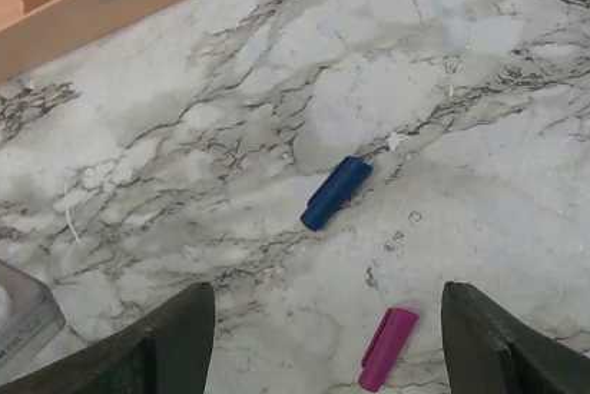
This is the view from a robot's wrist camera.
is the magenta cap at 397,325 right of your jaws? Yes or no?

Yes.

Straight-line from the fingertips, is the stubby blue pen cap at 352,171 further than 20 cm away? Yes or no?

No.

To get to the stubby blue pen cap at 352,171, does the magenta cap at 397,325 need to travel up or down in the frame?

up

